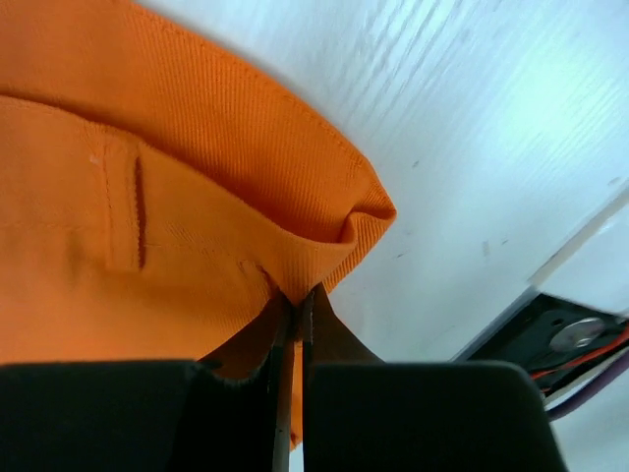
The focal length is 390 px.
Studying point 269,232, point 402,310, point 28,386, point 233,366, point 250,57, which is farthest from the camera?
point 402,310

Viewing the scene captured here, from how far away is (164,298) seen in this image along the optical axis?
16.8 cm

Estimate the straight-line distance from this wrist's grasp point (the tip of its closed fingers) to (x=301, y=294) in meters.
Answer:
0.02

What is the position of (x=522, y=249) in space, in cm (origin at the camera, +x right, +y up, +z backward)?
(10.2, -0.5, -19.1)

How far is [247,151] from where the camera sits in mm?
134

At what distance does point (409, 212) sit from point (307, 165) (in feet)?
0.17

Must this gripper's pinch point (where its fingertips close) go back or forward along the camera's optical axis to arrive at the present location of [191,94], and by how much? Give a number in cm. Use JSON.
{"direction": "back", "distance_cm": 2.7}

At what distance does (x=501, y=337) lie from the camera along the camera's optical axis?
239 mm

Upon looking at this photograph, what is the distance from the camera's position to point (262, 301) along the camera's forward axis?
0.535 feet

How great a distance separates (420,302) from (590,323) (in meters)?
0.12

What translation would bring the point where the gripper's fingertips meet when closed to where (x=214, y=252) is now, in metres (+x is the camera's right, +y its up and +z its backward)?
(-0.035, 0.014, -0.005)

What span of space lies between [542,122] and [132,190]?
155 mm

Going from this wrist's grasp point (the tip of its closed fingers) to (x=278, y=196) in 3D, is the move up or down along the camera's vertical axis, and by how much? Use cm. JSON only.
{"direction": "up", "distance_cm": 3.5}

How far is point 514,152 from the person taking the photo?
0.15 meters

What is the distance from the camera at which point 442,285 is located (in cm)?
19.9

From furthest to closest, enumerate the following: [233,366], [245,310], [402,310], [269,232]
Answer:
[402,310] > [245,310] > [269,232] > [233,366]

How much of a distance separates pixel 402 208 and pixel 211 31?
97mm

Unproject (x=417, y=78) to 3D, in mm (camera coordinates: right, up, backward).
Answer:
(34, 54, -129)

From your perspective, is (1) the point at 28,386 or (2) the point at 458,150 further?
(2) the point at 458,150

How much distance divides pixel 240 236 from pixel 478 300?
138 mm

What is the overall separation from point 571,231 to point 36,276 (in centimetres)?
24.2

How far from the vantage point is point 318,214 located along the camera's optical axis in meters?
0.15

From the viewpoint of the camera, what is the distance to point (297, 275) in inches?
5.55

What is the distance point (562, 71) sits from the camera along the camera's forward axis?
5.33 inches

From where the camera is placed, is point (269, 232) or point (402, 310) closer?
point (269, 232)

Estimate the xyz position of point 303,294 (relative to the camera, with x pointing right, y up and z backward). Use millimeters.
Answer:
(-4, -18, -127)
